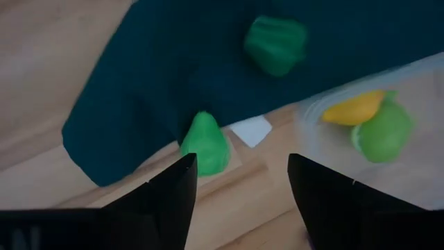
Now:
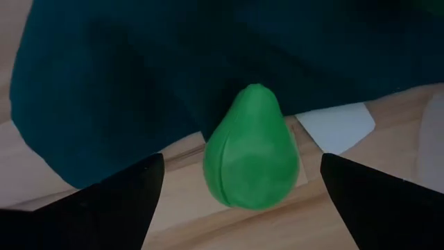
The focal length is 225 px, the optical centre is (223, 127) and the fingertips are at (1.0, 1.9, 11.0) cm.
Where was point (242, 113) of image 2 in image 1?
[197, 127]
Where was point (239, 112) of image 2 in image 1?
[196, 127]
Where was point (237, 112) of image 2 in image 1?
[195, 127]
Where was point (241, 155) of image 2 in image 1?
[199, 150]
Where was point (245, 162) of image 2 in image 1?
[202, 153]
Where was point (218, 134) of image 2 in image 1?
[186, 140]
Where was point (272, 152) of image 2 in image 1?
[214, 145]
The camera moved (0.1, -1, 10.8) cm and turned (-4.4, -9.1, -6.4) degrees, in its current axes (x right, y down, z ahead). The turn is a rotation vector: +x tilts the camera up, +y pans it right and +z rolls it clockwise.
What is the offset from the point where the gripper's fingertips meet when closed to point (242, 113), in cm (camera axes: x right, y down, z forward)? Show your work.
Match in image 1: (197, 127)
Lens distortion: small
With the camera's turn undone = (197, 127) rotated by (4.4, 9.1, 6.4) degrees = (234, 109)
Disparity in x = 234 - 242 = -8 px, too small to triangulate
Depth by eye ≈ 10.6 cm
Right of the camera = (x - centre x) × depth / focal length = (242 - 223) × 10.6 / 225 = 0.9 cm
Down from the camera = (y - centre y) × depth / focal length = (113 - 127) × 10.6 / 225 = -0.7 cm
Offset = (right, down, depth) - fingertips = (0.9, -0.7, 10.6) - (1.0, 1.9, 11.0) = (-0.1, -2.6, -0.4) cm
Between the fingers? no
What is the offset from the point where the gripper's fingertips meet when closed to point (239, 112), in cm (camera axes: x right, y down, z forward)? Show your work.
Match in image 1: (196, 127)
Lens distortion: small
With the camera's turn undone = (196, 127) rotated by (4.4, 9.1, 6.4) degrees = (233, 109)
Disparity in x = 233 - 239 = -6 px, too small to triangulate
Depth by eye ≈ 10.7 cm
Right of the camera = (x - centre x) × depth / focal length = (239 - 223) × 10.7 / 225 = 0.8 cm
Down from the camera = (y - centre y) × depth / focal length = (112 - 127) × 10.7 / 225 = -0.7 cm
Offset = (right, down, depth) - fingertips = (0.8, -0.7, 10.7) - (1.0, 1.9, 11.0) = (-0.2, -2.6, -0.3) cm
Between the fingers? no
